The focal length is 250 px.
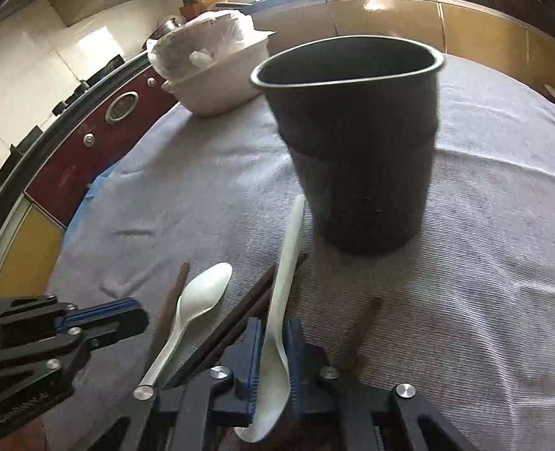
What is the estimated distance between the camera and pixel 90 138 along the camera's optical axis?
1.275 ft

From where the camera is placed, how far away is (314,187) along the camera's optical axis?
0.12 meters

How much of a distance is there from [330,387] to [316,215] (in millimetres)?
95

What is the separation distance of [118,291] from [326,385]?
207 millimetres

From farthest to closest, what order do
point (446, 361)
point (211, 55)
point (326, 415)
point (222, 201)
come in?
point (211, 55), point (222, 201), point (446, 361), point (326, 415)

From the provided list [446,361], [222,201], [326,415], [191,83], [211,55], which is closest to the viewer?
[326,415]

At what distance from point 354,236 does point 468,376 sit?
0.10 meters

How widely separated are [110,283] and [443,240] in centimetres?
28.1

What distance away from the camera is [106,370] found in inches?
5.66

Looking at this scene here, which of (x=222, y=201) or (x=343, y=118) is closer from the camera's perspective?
(x=343, y=118)

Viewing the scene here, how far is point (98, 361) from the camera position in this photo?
15.1 cm

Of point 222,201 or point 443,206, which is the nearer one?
point 443,206

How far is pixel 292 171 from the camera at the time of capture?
20.1cm

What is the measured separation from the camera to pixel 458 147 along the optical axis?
0.16m

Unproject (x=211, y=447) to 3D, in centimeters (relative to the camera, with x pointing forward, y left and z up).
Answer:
(4.3, 1.7, -5.6)

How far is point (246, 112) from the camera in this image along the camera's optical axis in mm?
312

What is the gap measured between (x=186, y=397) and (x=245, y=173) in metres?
0.19

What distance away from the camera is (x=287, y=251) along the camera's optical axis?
147mm

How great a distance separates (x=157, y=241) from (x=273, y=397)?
0.568ft

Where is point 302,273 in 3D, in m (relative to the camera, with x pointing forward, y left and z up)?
(0.143, -0.015, -0.028)

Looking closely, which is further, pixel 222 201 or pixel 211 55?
pixel 211 55

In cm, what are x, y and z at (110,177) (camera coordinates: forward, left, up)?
(36.6, 29.5, 9.6)

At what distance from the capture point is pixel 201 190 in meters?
0.23
